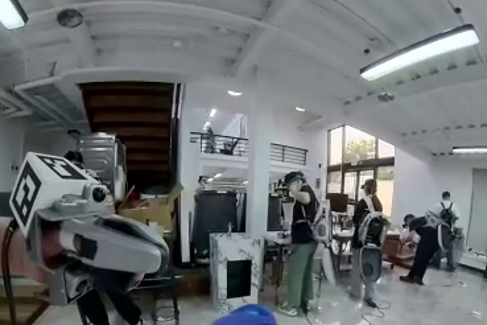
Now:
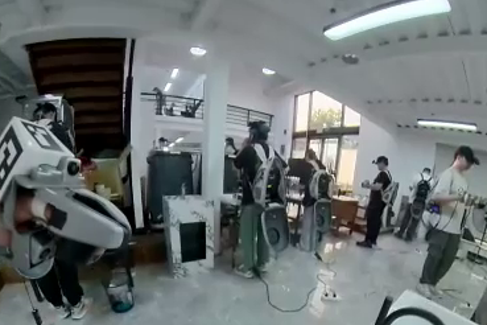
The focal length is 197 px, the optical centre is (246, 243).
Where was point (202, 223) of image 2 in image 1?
[248, 261]
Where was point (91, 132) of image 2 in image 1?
[141, 169]
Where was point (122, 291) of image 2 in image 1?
[170, 324]
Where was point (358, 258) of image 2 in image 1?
[402, 294]
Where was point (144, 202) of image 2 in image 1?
[190, 237]
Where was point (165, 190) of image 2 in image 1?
[212, 227]
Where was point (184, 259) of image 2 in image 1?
[229, 295]
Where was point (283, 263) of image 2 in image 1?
[328, 302]
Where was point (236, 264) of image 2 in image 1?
[280, 302]
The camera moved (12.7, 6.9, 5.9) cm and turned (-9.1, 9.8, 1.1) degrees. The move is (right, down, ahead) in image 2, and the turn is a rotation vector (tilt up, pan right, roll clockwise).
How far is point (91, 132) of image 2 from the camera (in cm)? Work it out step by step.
In image 1: (141, 169)
Lens distortion: too large to triangulate
Depth by eye ≈ 261.7 cm
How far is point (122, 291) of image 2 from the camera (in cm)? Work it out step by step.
In image 1: (170, 324)
Lens distortion: too large to triangulate
Depth by eye ≈ 148.0 cm
